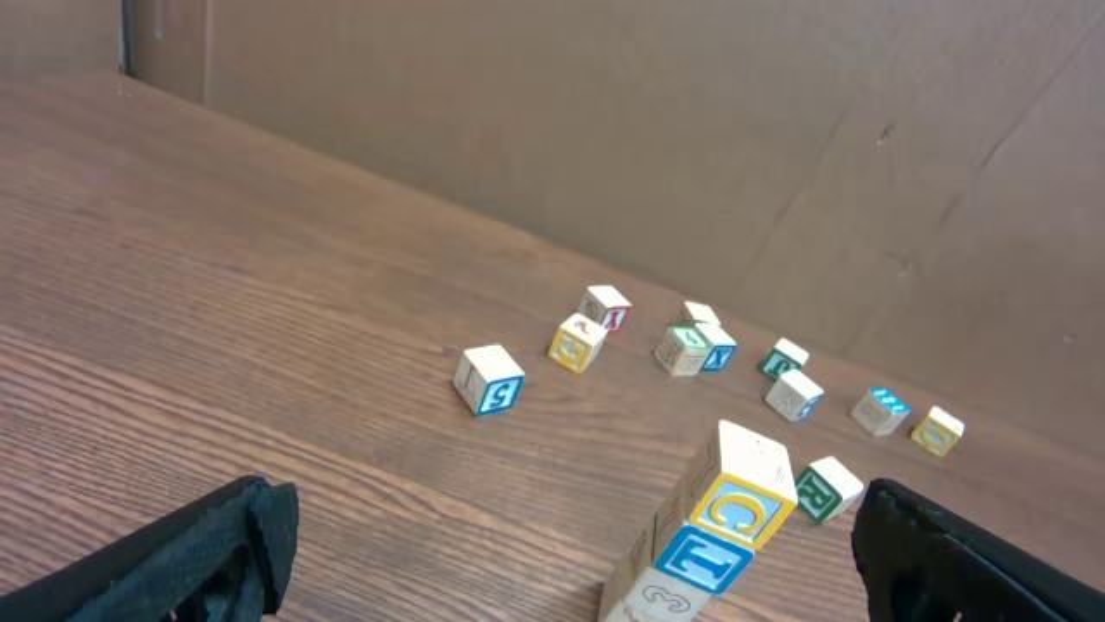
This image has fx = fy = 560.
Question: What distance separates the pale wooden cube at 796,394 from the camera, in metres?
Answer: about 0.471 m

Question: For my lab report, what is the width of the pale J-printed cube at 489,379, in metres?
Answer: about 0.039 m

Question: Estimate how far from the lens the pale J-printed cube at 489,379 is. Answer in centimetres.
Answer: about 33.8 cm

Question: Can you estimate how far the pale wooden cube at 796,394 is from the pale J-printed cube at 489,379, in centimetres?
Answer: about 27.9 cm

